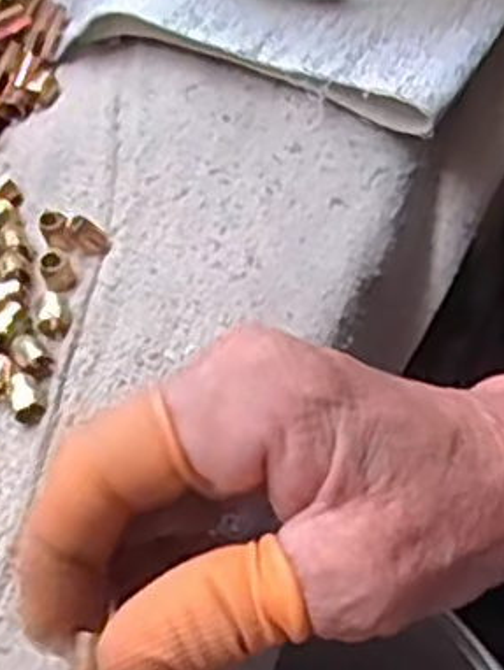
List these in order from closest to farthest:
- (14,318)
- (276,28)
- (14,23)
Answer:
(14,318) < (276,28) < (14,23)

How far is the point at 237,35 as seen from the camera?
0.373 m

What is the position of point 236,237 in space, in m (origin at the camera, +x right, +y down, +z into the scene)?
(-0.005, -0.032, 0.342)

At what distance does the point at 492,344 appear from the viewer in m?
0.851

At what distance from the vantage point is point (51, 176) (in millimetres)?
370

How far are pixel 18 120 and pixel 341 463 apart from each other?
0.235 metres

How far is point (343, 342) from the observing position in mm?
328

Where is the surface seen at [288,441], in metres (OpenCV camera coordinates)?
(0.008, 0.021, 0.205)

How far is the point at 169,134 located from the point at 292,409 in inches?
7.38

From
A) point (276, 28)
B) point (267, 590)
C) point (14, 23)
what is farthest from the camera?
point (14, 23)

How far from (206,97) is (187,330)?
99mm

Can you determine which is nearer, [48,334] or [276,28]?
[48,334]

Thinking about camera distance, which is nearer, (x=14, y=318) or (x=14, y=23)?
(x=14, y=318)

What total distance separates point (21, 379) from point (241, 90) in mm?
137

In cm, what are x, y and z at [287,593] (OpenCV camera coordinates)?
(0.7, 5.1, 20.4)

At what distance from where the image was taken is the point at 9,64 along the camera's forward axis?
0.407 meters

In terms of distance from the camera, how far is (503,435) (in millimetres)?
229

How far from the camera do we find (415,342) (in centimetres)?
37.1

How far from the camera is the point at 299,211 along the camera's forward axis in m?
0.346

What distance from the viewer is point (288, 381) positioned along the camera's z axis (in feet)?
0.675

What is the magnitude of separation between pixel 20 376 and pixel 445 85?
16.7 centimetres

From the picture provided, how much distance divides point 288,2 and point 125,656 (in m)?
0.255
